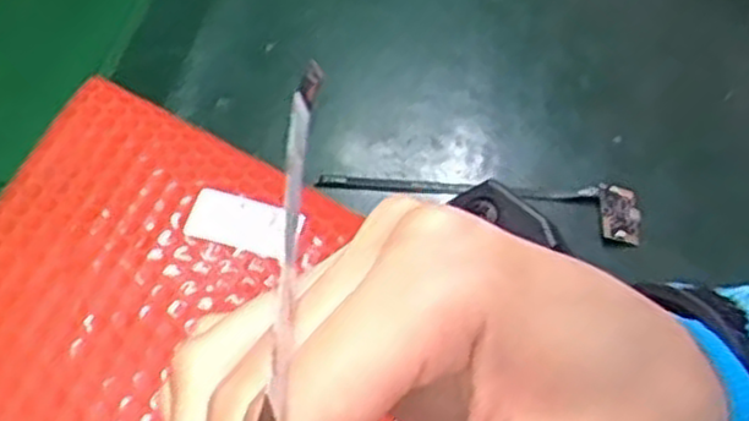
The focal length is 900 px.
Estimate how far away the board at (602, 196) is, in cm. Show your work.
Opposite edges: (319, 175), (640, 234)
True size ≈ 18.5 cm
Apparent size = √((640 − 319)² + (234 − 175)²) = 326 px
Distance = focal length × true size ÷ apparent size = 900 × 18.5 ÷ 326 = 51.1 cm
